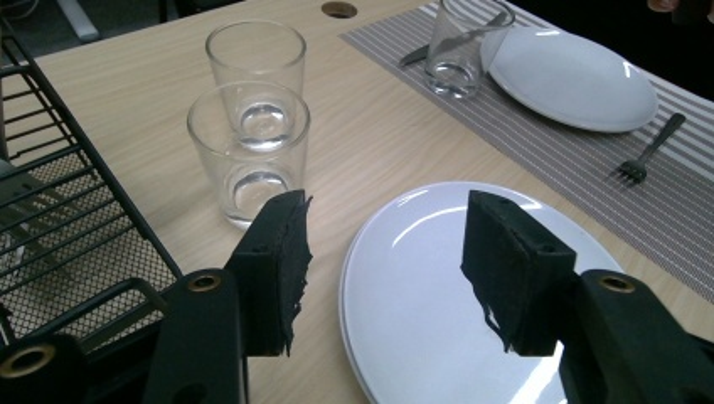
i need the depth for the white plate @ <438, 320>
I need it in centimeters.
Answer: approx. 24.3 cm
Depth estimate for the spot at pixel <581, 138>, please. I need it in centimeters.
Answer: approx. 38.3 cm
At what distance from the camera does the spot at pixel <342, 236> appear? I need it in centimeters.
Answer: approx. 28.0 cm
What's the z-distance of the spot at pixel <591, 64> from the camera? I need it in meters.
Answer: approx. 0.462 m
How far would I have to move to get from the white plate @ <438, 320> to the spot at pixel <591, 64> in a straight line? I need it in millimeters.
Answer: approx. 416 mm
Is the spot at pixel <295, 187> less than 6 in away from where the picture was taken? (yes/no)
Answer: no
